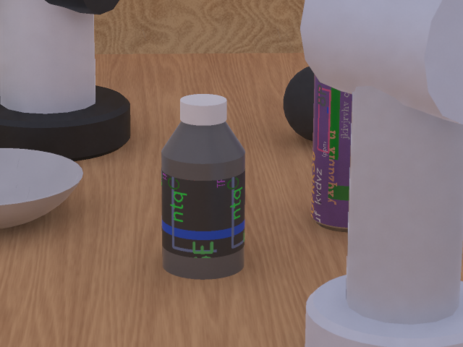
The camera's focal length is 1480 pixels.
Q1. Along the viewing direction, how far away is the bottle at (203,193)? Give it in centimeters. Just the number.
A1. 94.1

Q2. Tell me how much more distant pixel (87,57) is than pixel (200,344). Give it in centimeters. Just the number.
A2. 35.7

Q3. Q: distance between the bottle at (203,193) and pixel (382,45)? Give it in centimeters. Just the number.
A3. 22.7

